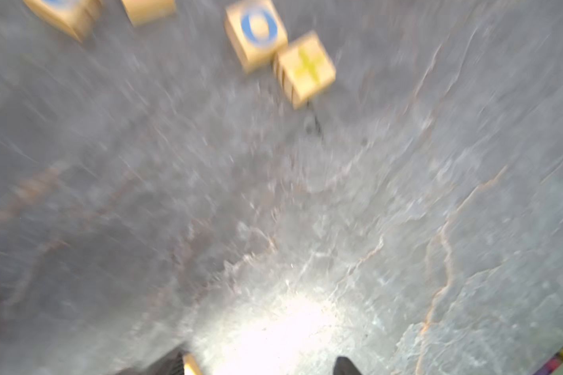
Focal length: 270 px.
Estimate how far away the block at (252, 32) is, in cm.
16.2
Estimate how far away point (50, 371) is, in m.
0.153
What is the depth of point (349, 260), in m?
0.184
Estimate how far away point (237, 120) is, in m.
0.175
